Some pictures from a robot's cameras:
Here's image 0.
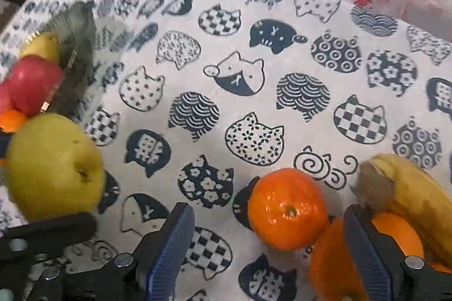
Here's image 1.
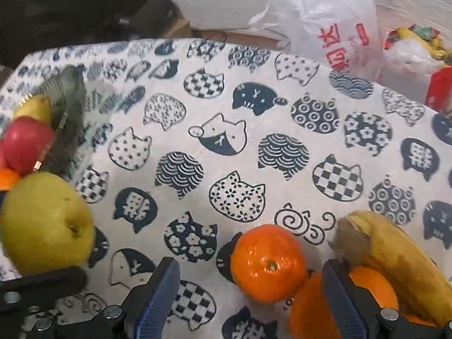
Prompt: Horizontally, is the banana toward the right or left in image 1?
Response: right

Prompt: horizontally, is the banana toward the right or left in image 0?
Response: right

